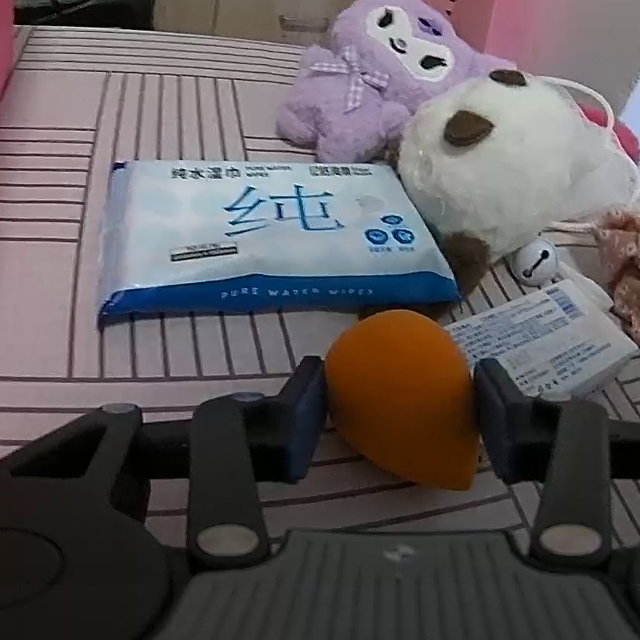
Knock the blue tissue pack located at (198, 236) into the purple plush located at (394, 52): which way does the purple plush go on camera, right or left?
right
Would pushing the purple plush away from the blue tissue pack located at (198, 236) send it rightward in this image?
yes
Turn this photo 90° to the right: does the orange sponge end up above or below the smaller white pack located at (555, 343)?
above
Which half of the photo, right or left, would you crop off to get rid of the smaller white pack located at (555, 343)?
right
